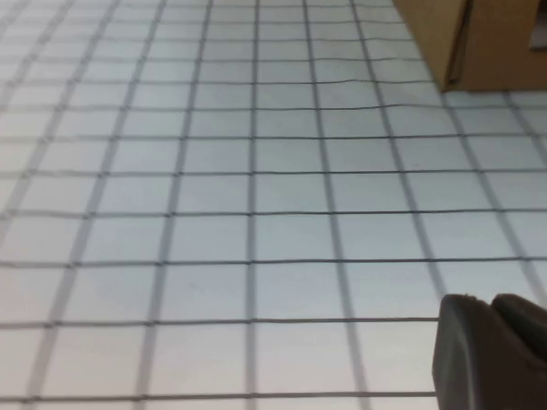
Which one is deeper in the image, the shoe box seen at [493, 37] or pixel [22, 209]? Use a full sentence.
Of pixel [22, 209] and the shoe box seen at [493, 37], the more remote from the camera is the shoe box seen at [493, 37].
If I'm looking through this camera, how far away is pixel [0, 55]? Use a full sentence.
Seen from the camera, pixel [0, 55] lies at a depth of 500 millimeters.
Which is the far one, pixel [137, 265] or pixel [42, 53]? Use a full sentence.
Between pixel [137, 265] and pixel [42, 53], the more distant from the lens is pixel [42, 53].
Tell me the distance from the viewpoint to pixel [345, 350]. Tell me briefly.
Pixel [345, 350] appears at a camera distance of 257 millimeters.
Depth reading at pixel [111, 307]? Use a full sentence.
From where the picture was taken, pixel [111, 307] is about 282 millimeters away.
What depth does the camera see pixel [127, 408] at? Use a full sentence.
Relative to the camera, pixel [127, 408] sits at a depth of 240 millimeters.
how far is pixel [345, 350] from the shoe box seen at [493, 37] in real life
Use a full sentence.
The estimated distance from pixel [345, 350] to the shoe box seen at [493, 37] is 264 millimeters.
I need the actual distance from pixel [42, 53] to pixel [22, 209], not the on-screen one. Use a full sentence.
A string stretched from pixel [42, 53] to pixel [22, 209] would measure 216 millimeters.
